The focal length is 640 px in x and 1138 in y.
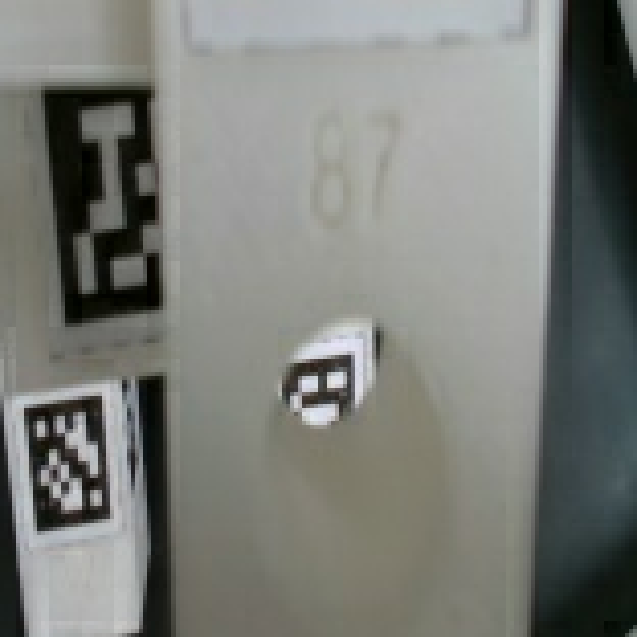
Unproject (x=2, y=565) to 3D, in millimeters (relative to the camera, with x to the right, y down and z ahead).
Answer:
(-102, 45, 203)

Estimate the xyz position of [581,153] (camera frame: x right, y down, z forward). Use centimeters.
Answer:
(8.1, -2.9, 20.6)

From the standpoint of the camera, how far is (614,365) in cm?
21.6

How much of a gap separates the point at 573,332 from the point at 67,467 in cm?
15.7

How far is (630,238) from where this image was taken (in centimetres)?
21.1

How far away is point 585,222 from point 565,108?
0.02 meters

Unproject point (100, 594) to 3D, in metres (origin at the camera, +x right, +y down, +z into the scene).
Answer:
(-0.063, 0.045, 0.181)

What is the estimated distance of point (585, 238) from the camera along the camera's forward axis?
0.687 feet

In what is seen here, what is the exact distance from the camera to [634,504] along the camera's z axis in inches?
8.77

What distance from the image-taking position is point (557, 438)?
8.52 inches

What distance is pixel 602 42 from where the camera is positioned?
0.20 meters

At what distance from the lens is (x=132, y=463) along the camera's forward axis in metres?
0.18

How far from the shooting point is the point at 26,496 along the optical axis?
17.4 cm

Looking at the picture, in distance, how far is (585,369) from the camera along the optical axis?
21.5cm
